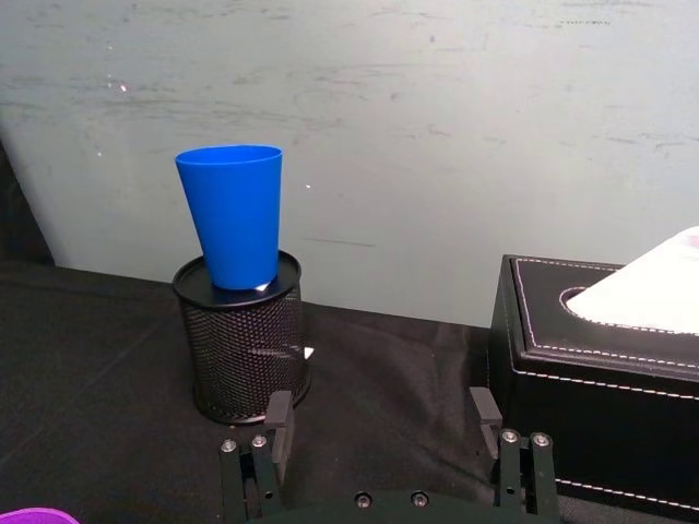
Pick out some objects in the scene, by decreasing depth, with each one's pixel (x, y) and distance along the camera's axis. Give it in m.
1. black mesh pen holder: [248, 346], 0.265 m
2. blue plastic cup: [232, 192], 0.235 m
3. black leather tissue box: [618, 405], 0.208 m

